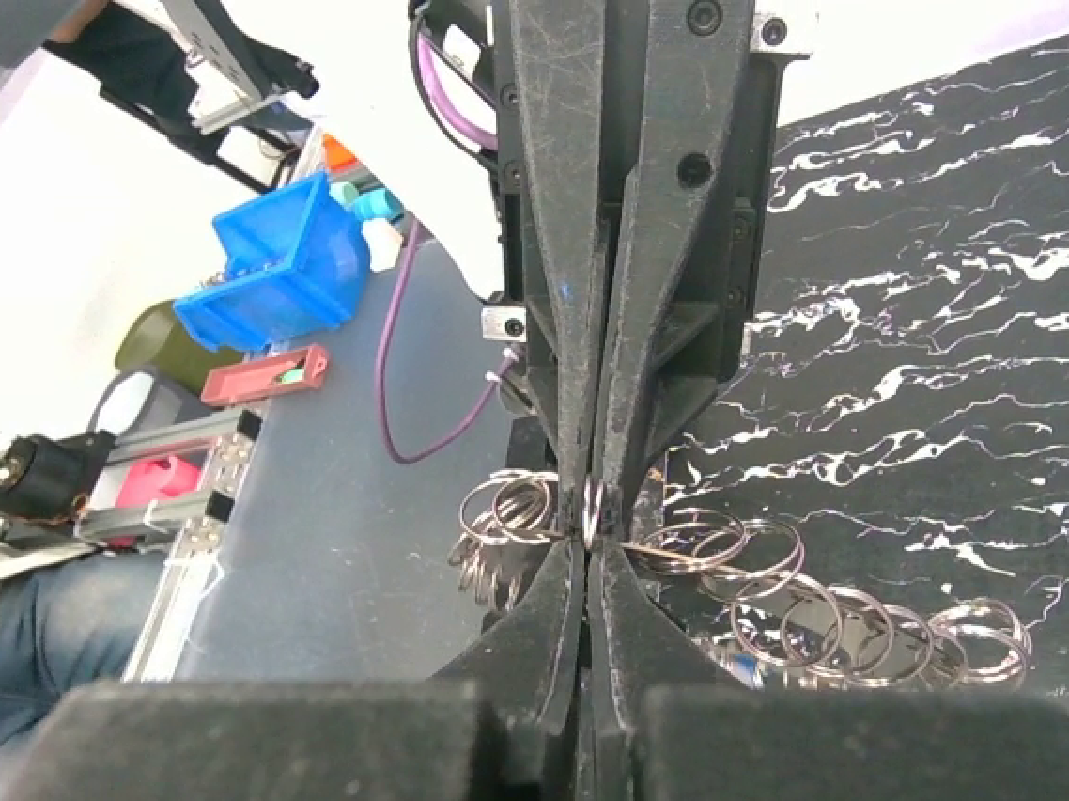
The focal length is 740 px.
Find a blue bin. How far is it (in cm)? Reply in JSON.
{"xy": [297, 271], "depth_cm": 83.0}
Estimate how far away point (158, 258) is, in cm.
235.9
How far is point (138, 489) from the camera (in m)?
0.93
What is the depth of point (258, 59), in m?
0.40
